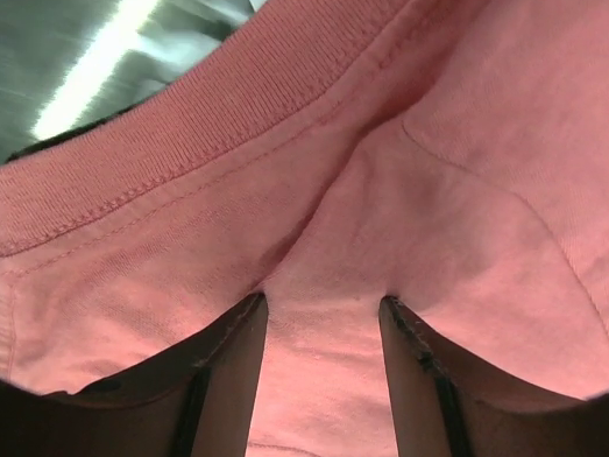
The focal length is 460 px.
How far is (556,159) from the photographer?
131mm

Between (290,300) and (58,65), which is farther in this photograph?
(290,300)

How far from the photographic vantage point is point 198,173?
0.130 meters

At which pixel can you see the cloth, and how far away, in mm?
(452,139), 128 mm

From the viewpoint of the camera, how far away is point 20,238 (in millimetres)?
134

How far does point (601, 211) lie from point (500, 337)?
56mm

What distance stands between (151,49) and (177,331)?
0.296 feet

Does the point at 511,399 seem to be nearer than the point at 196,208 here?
Yes

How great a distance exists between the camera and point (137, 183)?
129 millimetres

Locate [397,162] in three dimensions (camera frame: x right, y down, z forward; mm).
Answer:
(27, -19, 131)

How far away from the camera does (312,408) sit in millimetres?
179

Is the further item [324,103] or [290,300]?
[290,300]

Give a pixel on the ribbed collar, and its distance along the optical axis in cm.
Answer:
[174, 127], 12.2 cm

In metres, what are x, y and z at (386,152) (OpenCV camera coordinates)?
(0.024, -0.022, 0.131)

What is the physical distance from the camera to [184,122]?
12.2 cm

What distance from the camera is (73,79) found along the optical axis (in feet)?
0.374

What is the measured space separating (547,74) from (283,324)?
0.108 meters

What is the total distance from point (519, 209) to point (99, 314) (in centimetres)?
14.0

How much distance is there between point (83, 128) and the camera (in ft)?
0.398
